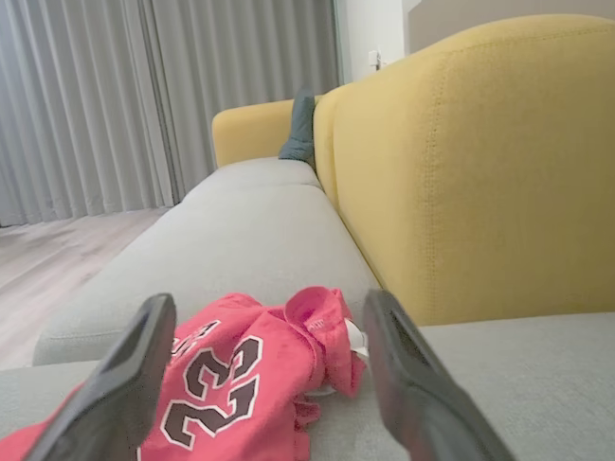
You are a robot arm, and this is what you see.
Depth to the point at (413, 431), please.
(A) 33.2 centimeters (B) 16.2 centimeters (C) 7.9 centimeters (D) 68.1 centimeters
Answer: C
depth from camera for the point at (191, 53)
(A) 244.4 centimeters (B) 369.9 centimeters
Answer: B
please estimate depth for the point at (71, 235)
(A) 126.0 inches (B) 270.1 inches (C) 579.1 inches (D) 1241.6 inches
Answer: A
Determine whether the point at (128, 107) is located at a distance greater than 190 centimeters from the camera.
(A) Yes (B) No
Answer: A
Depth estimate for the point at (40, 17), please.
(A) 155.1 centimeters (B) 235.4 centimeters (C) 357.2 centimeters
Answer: C
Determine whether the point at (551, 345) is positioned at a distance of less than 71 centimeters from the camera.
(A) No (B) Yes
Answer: B
